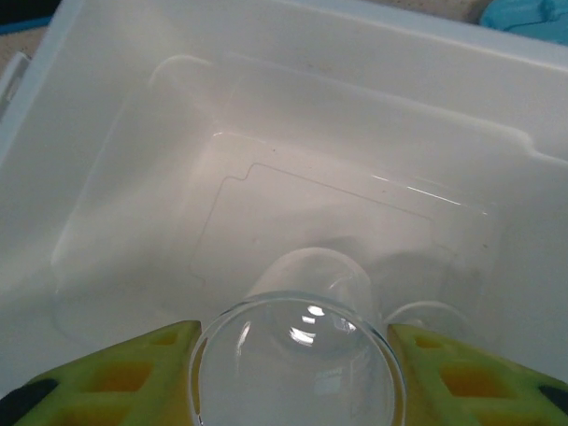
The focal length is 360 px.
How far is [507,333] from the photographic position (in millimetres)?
254

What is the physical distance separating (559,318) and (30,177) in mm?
302

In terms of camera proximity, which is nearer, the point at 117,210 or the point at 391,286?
the point at 117,210

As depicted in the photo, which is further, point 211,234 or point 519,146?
point 211,234

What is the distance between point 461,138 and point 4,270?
0.275 metres

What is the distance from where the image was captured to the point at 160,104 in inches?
10.76

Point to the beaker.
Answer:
(299, 385)

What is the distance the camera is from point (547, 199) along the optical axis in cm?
23.2

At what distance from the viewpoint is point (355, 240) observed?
31.6 centimetres

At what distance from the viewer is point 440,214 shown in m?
0.310

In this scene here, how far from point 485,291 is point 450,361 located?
262 mm

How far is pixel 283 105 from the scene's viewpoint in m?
0.270

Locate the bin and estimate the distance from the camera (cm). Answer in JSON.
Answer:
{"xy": [103, 156], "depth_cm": 23.7}

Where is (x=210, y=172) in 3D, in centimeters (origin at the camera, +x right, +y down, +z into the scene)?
(-6.9, -3.9, 34.6)

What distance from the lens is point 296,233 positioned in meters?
0.324

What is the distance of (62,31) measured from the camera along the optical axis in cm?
19.2

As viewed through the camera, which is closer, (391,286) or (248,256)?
(391,286)

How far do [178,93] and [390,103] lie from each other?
16.5cm

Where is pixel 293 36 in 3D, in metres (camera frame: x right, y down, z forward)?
(0.005, -0.096, 0.196)
